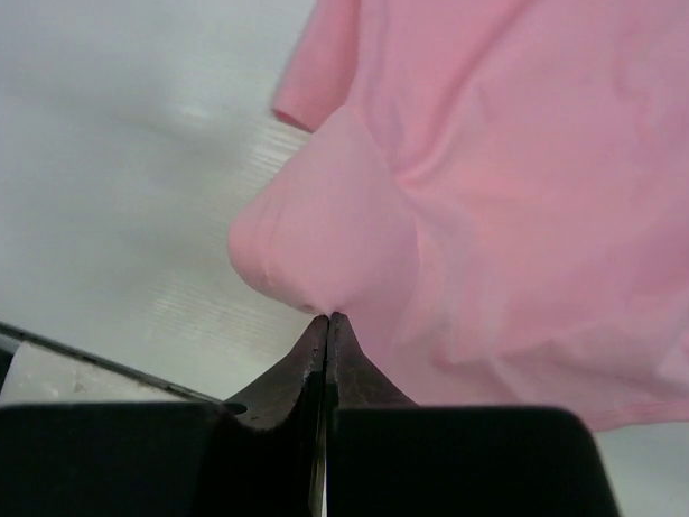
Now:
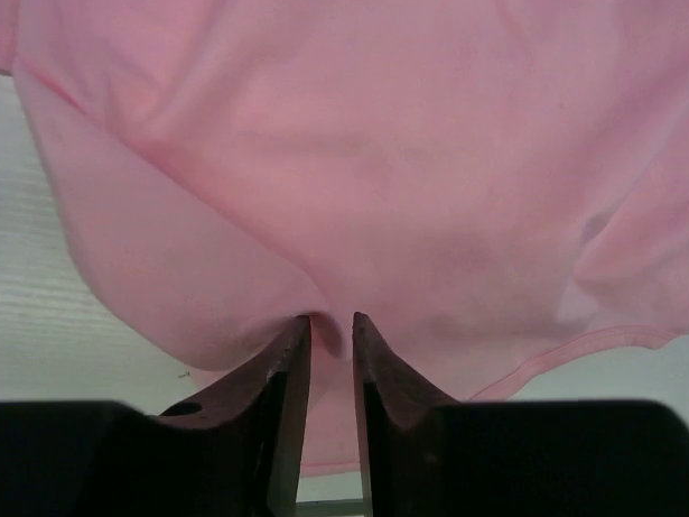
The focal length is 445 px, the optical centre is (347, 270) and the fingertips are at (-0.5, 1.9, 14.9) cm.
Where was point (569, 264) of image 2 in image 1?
[676, 328]
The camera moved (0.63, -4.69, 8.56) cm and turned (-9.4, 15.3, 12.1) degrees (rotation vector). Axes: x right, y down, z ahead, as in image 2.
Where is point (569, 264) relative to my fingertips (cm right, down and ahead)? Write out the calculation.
In image 1: (676, 328)
Lens distortion: small
Without the rotation = (676, 328) rotated by (9.4, -15.3, -12.1) degrees = (518, 203)
Parallax in y = 203 - 264 = -61 px
Pixels from centre = 203 - 270 = -67 px
Depth = (focal length · move down - pixels from centre · move ahead) / parallax = (445 · (-4.69) - (-67) · 8.56) / (-61) = (-2087.05 - (-573.52)) / (-61) = -1513.53 / (-61) = 24.8 cm
Right of the camera ≈ 12.5 cm
Down from the camera ≈ -0.3 cm
From the fingertips = (right, down, depth) - fingertips = (12.5, -0.3, 24.8) - (-0.5, 1.9, 14.9) = (13.0, -2.2, 9.9) cm
If I closed now, would that point be between the fingertips? no
